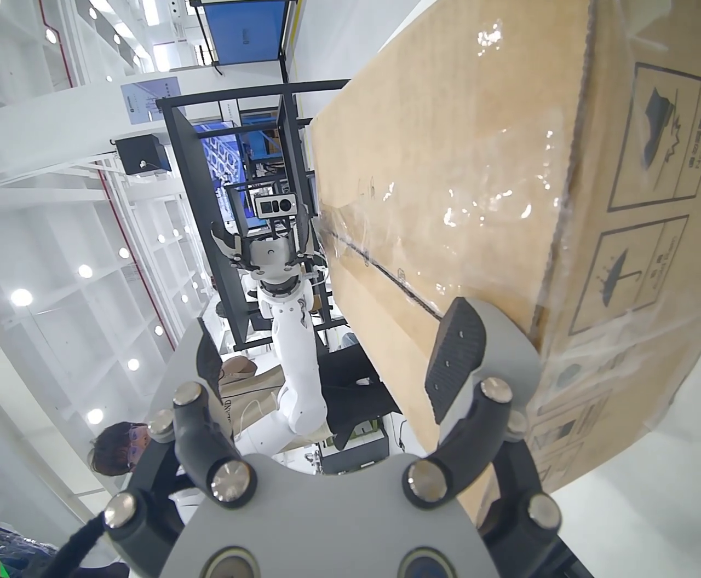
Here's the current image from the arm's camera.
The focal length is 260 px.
[request] what's the real distance the spot at (305, 336) to the spot at (217, 280)
I need it in centimetres. Round it. Reply in plain English.
[reply] The Euclidean distance from the spot at (305, 336) to the spot at (217, 280) measures 48 cm.
[request] Which is closest to the camera between the spot at (184, 433) and the spot at (99, 334)? Reply in plain English.
[reply] Looking at the spot at (184, 433) and the spot at (99, 334), the camera sits closer to the spot at (184, 433).
[request] Given 190 cm, is the spot at (217, 280) nearer the camera than that?
[reply] Yes
[request] How far off is the spot at (305, 336) from whoever took this picture (centimetres)? Round it. Reply in plain English.
[reply] The spot at (305, 336) appears at a camera distance of 51 cm.
[request] How much farther from the viewer is the spot at (431, 281) than the spot at (472, 24) (centimetres)? Round it. Reply in plain English.
[reply] Along the optical axis, the spot at (431, 281) is offset behind the spot at (472, 24) by 6 cm.
[request] What depth would a depth sensor at the camera report for the spot at (492, 162) (centimetres)? Round it. Reply in plain English.
[reply] The image puts the spot at (492, 162) at a depth of 8 cm.
[request] Tell me the distance between the spot at (492, 162) and the spot at (99, 334). I need it in centimetres. Round it. Reply in plain English.
[reply] From the spot at (492, 162) to the spot at (99, 334) it is 436 cm.
